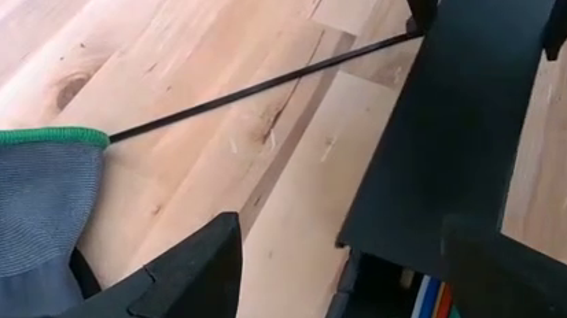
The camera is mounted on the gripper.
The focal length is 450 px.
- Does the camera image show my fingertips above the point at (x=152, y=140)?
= no
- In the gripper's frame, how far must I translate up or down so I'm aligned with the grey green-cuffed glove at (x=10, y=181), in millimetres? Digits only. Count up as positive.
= -23
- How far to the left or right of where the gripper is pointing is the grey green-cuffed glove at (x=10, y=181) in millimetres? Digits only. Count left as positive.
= 148
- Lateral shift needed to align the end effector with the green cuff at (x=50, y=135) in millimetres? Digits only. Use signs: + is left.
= 134
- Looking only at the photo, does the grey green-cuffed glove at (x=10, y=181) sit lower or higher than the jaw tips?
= higher
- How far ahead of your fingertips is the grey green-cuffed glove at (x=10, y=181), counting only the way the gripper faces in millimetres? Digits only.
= 90
